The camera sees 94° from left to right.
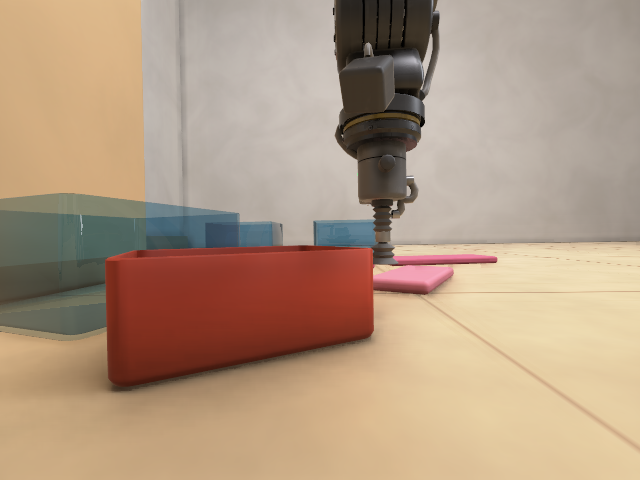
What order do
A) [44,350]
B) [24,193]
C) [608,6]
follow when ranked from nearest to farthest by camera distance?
[44,350] < [24,193] < [608,6]

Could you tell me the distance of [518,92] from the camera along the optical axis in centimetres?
205.8

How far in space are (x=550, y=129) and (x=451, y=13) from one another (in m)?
1.063

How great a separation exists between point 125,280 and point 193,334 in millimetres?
40

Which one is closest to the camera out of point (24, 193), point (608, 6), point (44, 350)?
point (44, 350)

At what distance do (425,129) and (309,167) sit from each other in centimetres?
86.1

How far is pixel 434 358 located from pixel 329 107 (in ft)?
7.232

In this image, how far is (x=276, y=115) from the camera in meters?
2.139

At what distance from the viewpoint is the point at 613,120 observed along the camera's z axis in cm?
203.0

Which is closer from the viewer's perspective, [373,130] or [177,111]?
[373,130]

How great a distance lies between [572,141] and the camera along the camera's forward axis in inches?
80.50

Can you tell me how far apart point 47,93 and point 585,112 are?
282.3cm

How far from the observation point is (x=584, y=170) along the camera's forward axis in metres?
2.043

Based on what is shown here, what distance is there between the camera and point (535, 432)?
10.1cm

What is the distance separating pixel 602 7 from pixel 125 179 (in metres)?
3.107

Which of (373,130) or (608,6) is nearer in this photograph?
(373,130)

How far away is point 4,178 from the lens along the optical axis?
32.1 cm

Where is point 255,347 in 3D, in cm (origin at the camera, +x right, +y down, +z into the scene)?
(-3.5, 5.8, 15.9)

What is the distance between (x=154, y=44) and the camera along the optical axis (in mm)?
1858

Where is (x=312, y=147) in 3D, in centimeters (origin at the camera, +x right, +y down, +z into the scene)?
(-5.4, -66.5, 213.0)

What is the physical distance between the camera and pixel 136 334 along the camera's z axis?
13.5 cm

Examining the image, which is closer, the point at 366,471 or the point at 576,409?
the point at 366,471

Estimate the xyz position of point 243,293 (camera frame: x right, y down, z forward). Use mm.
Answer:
(-40, 28, 156)
